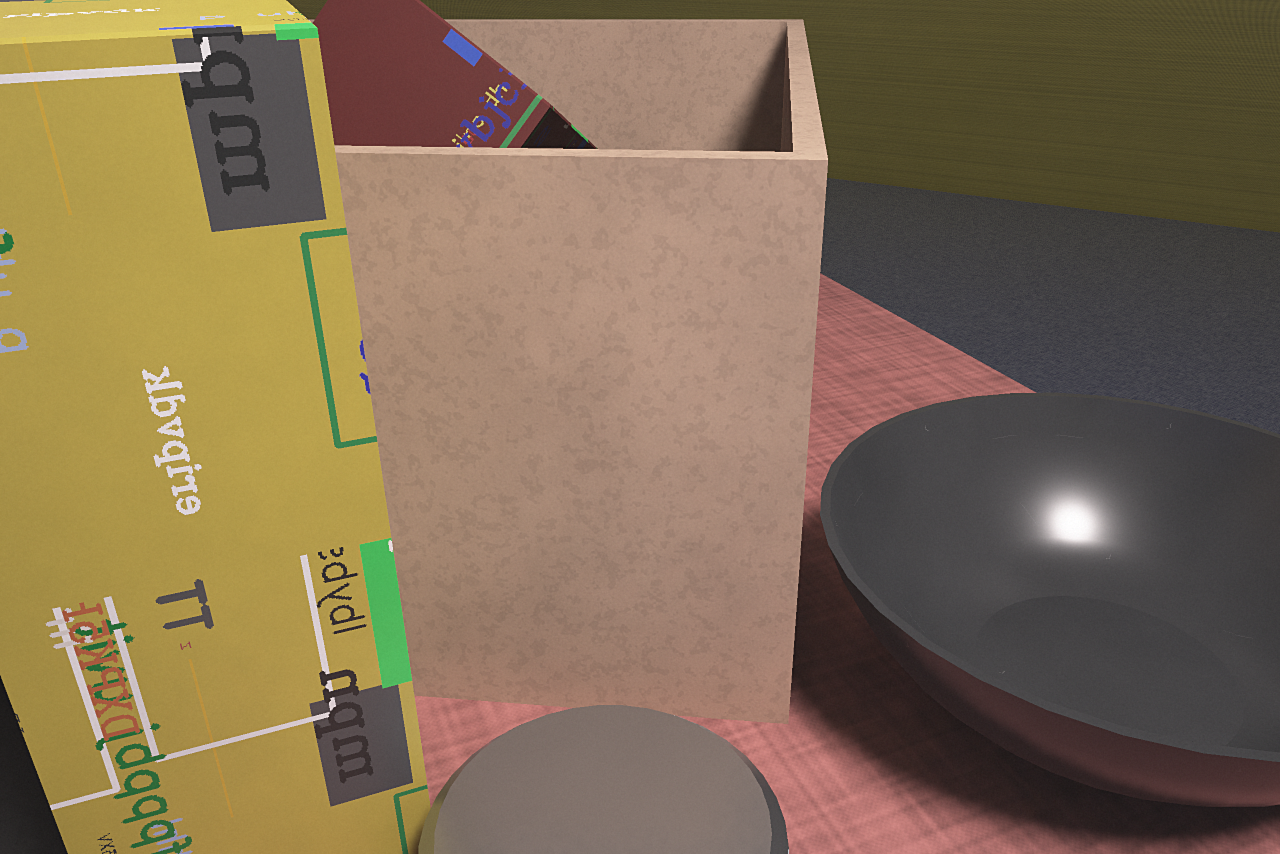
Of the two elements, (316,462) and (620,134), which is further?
(620,134)

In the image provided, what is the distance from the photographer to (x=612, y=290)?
25.7 cm

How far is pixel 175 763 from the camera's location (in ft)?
0.721

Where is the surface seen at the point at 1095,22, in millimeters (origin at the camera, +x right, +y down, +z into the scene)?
(1308, -1162, 2964)

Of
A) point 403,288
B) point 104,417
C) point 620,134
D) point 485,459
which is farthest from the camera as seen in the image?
point 620,134

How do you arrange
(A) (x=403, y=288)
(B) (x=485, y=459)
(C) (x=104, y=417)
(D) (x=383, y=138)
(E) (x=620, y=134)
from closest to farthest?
(C) (x=104, y=417) < (A) (x=403, y=288) < (B) (x=485, y=459) < (D) (x=383, y=138) < (E) (x=620, y=134)

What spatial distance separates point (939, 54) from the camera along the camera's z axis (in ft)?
10.555

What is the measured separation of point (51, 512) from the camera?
0.188 m

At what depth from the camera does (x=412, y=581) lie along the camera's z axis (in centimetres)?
30.6

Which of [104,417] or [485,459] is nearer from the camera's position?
[104,417]

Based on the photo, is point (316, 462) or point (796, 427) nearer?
point (316, 462)

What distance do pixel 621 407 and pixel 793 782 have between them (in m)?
0.119

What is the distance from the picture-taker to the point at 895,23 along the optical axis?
3248mm

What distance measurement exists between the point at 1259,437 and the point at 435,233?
287mm

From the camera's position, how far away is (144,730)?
0.214 m

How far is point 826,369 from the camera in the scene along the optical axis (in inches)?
21.53

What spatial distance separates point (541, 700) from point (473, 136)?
0.567 ft

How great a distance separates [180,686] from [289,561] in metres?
0.035

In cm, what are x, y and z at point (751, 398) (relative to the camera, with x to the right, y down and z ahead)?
(2.9, -0.7, 26.5)

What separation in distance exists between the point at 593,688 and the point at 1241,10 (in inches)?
125.48

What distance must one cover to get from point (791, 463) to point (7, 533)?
17.7 cm

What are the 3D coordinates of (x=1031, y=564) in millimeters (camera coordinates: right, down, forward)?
(141, 50, 372)

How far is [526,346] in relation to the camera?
26.6 cm
